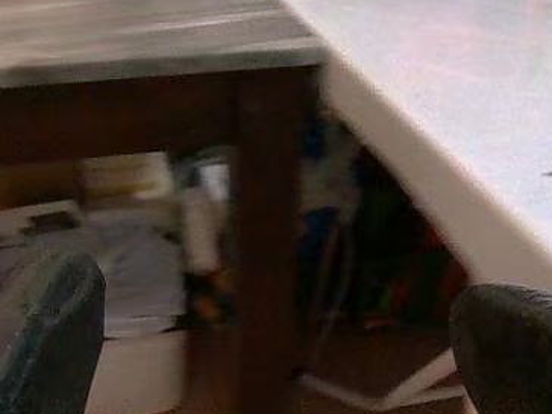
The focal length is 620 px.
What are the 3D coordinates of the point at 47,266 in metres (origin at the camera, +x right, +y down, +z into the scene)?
(-0.033, 0.009, 0.088)

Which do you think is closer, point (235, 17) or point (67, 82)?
point (67, 82)

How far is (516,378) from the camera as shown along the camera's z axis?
0.282 feet

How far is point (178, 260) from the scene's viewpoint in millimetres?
992

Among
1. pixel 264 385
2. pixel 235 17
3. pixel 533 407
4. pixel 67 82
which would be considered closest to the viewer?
pixel 533 407

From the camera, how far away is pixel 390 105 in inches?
15.84

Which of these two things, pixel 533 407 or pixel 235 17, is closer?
pixel 533 407

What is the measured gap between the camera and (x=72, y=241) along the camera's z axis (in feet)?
3.293

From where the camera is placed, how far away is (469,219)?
0.324 metres

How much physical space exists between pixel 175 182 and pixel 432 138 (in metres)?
0.808

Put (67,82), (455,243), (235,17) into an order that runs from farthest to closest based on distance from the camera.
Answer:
(235,17)
(67,82)
(455,243)

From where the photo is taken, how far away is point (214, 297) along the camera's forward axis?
43.84 inches

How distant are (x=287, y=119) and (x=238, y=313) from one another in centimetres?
25.1

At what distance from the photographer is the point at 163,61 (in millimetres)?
474

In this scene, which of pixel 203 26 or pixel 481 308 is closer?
pixel 481 308

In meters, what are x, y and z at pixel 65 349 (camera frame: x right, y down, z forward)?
(-0.027, 0.018, 0.078)

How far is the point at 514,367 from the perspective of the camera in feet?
0.282

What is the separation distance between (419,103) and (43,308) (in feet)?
1.150

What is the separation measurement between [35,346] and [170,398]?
1009 millimetres

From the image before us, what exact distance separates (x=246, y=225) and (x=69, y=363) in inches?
20.99

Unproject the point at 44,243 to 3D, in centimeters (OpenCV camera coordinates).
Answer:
(-37.8, 6.0, 99.0)

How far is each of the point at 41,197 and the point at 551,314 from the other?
1.036 m

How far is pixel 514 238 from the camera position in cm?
29.0
